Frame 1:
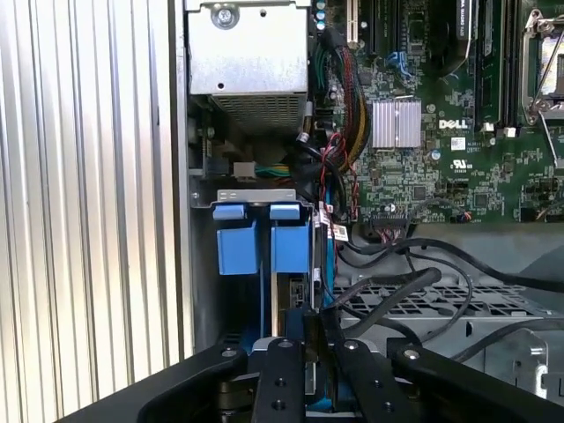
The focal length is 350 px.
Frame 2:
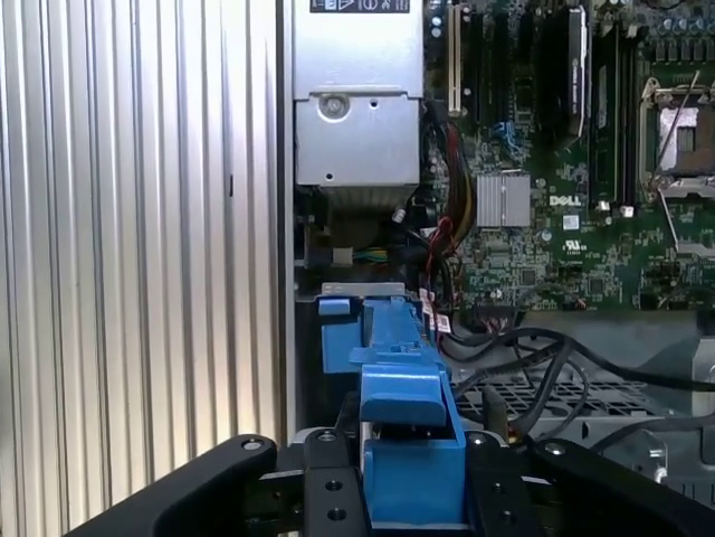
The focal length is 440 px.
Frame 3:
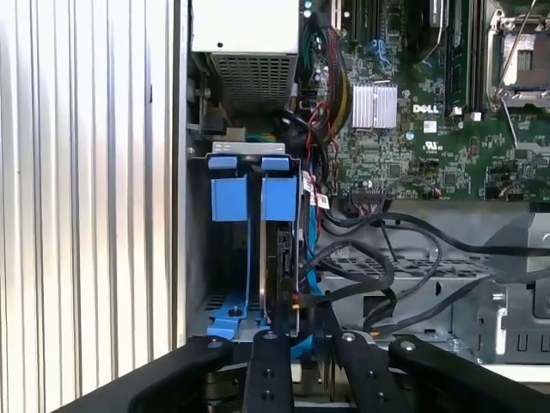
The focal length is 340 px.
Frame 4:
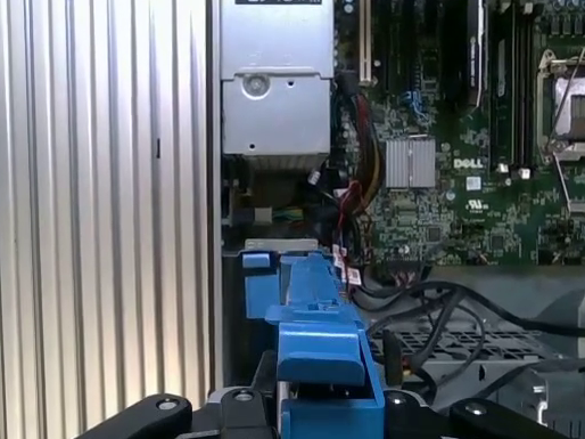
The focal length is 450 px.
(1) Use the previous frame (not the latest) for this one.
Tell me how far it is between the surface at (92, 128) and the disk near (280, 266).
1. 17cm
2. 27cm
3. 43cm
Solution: 2
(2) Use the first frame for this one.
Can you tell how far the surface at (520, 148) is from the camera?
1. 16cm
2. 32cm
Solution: 2
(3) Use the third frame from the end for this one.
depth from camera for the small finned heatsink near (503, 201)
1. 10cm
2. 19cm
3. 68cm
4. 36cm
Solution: 4
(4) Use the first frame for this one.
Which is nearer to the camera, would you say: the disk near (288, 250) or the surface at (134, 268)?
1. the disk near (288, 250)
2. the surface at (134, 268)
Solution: 1
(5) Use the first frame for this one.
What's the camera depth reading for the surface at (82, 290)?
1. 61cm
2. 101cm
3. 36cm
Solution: 3
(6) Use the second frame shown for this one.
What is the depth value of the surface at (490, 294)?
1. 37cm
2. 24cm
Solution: 1
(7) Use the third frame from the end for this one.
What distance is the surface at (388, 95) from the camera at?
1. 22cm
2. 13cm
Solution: 1
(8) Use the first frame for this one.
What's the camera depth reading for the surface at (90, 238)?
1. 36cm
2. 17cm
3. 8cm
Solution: 1
